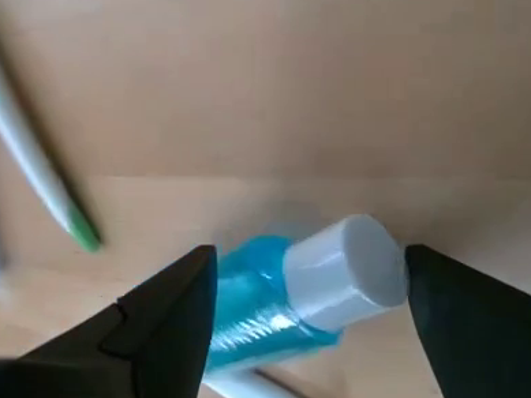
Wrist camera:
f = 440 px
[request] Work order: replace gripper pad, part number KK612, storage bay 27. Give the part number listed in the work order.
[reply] The part number is KK612.
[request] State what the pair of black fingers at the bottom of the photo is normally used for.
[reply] They are normally used for gripping and picking up objects.
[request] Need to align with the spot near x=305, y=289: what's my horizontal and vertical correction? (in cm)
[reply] Left: 0.4 centimeters, down: 0.0 centimeters
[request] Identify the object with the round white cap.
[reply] It is a small bottle-like container with a shiny blue body.
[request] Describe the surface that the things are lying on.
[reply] They are lying on a plain light-brown surface.
